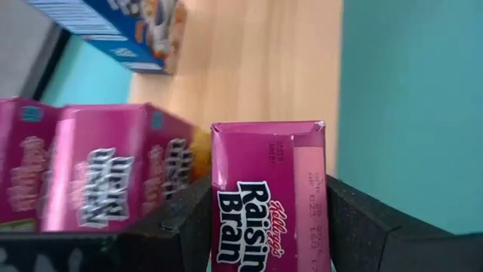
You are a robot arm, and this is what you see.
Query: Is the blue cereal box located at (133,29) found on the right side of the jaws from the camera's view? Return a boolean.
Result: False
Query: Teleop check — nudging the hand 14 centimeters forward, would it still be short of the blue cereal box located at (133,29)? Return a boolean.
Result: False
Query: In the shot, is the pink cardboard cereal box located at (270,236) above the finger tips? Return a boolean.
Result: False.
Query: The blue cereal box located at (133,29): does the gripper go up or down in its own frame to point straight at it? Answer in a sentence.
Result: In the gripper's frame, the vertical direction toward the blue cereal box located at (133,29) is up.
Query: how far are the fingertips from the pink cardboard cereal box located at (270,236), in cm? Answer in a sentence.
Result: Measured from the fingertips, the pink cardboard cereal box located at (270,236) is 3.2 centimeters away.
